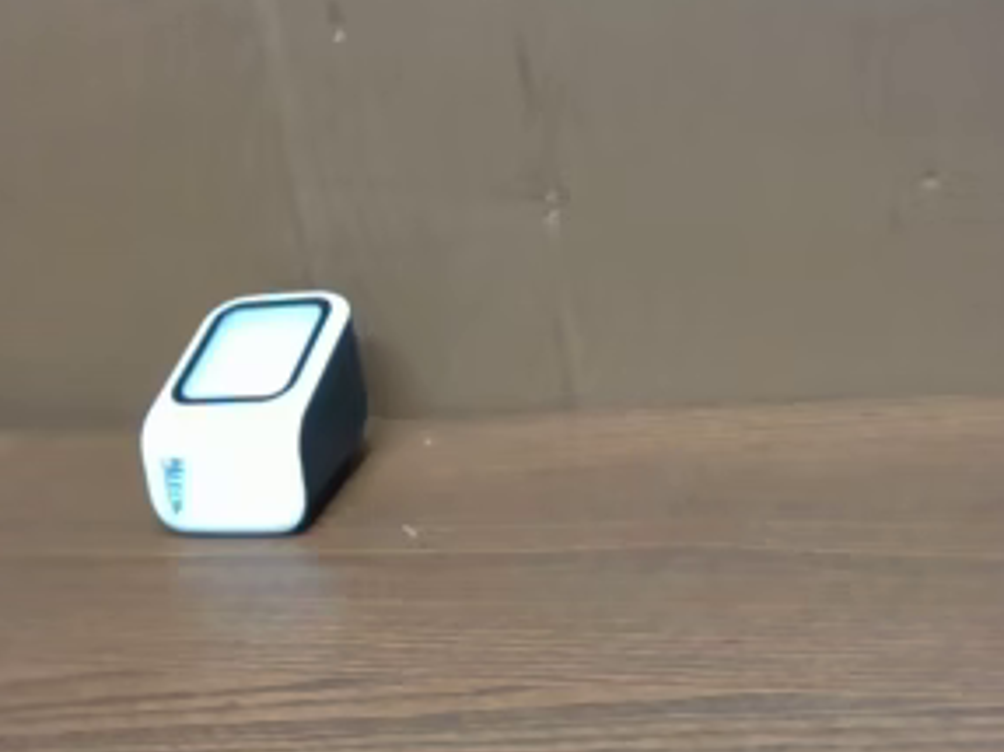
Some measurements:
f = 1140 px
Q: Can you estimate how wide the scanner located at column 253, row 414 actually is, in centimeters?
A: 11.5 centimeters
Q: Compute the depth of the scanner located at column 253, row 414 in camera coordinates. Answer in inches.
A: 22.0 inches
